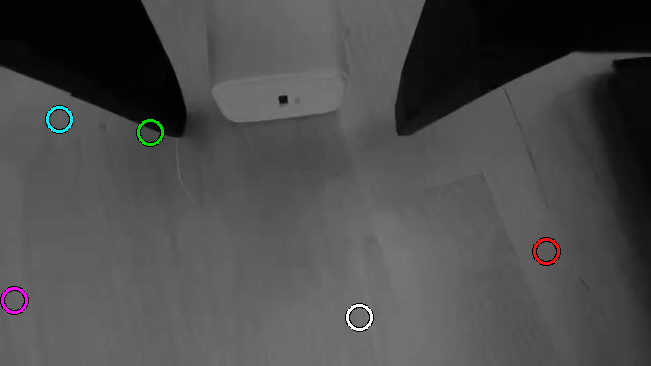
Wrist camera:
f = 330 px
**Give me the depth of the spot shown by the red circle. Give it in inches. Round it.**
4 inches

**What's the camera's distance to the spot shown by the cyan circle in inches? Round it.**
4 inches

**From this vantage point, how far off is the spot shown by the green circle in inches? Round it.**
4 inches

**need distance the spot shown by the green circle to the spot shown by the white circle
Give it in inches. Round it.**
4 inches

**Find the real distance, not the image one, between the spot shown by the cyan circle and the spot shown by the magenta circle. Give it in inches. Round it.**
2 inches

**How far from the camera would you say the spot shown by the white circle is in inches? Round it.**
4 inches

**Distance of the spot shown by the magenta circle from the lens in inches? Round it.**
4 inches

